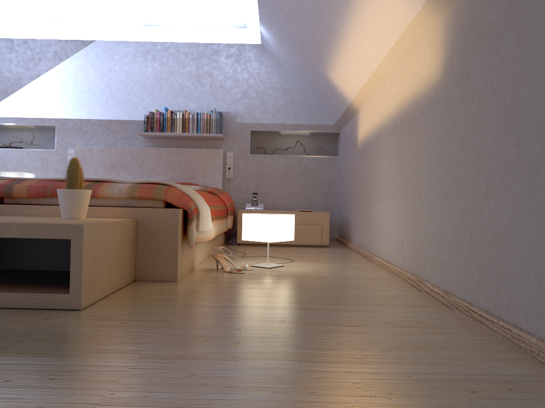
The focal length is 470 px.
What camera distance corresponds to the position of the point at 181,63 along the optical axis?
534 cm

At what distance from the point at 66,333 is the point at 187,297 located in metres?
0.61

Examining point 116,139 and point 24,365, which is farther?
point 116,139

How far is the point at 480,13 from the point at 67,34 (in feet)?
16.2

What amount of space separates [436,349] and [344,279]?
48.2 inches

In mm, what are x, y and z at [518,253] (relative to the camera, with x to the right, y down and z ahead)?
(723, 147, 1390)

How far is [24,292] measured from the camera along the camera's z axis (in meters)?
1.68

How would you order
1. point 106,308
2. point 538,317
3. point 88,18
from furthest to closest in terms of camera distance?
point 88,18 → point 106,308 → point 538,317

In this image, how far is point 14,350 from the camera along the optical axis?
1.21 metres

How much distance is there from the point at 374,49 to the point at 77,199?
1.96 meters

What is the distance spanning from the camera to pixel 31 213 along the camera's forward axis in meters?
2.31

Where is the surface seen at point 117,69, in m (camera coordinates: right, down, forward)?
(-1.76, -1.53, 5.35)

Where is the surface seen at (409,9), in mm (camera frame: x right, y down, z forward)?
(654, -934, 2260)

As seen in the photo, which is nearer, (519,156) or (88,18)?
(519,156)

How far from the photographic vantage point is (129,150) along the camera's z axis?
17.2 feet

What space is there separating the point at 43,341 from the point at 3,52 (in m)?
5.17

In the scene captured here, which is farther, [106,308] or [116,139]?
[116,139]

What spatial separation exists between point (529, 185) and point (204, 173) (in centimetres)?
419

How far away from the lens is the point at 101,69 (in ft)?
17.5

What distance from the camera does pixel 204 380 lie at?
3.42ft

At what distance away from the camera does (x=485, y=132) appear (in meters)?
1.63

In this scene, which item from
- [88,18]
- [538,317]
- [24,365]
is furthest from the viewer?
[88,18]

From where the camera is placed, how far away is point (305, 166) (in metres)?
5.34
